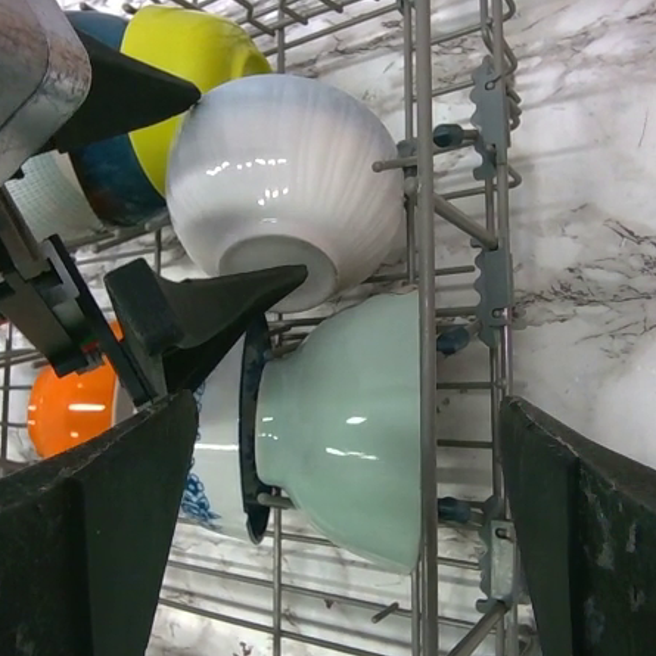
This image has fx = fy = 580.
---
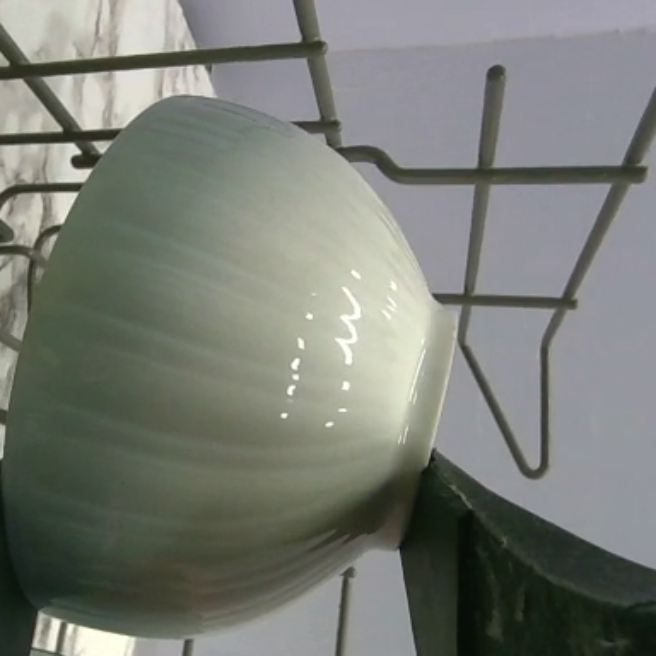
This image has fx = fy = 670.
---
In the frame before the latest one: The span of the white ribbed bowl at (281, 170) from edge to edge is 4.2 inches.
